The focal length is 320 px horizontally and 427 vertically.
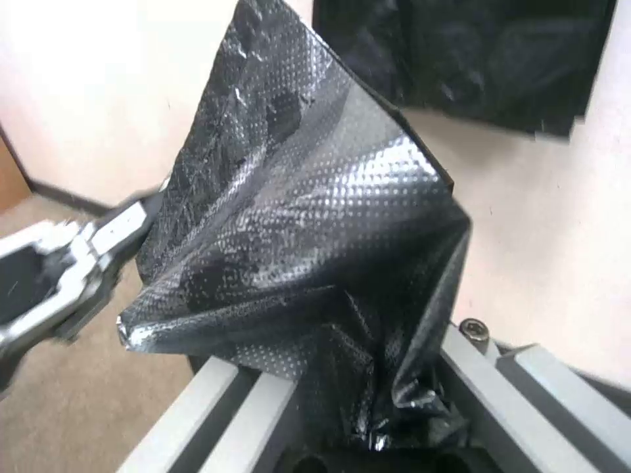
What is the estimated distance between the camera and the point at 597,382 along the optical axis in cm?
55.3

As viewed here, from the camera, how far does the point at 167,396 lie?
2.168ft

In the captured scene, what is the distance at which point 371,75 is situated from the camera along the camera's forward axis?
437 millimetres

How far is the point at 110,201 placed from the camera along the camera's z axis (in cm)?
105.9
